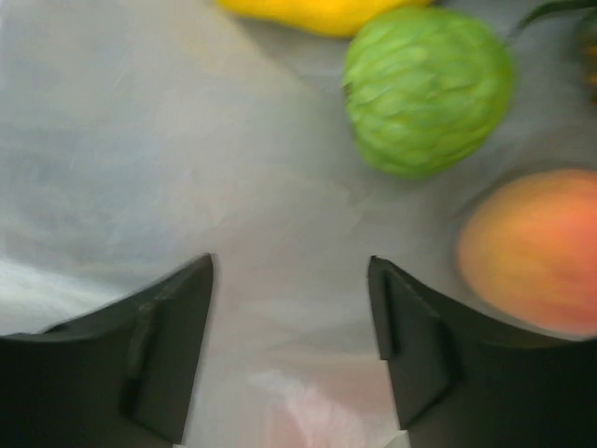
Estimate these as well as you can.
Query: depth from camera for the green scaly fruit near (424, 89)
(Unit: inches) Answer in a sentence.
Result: The z-distance from the camera to the green scaly fruit near (424, 89) is 5.6 inches.
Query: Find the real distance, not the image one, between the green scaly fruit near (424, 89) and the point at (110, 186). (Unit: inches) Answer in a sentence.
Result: The actual distance between the green scaly fruit near (424, 89) and the point at (110, 186) is close to 8.1 inches.
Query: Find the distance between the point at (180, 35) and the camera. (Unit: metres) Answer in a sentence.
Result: Looking through the camera, the point at (180, 35) is about 0.224 metres away.
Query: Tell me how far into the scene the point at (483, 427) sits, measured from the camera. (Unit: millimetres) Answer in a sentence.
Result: Along the camera's viewing axis, the point at (483, 427) is 68 millimetres out.
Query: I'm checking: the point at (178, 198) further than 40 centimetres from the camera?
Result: nope
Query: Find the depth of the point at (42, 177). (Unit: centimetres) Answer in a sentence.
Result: From the viewpoint of this photo, the point at (42, 177) is 24.1 centimetres away.
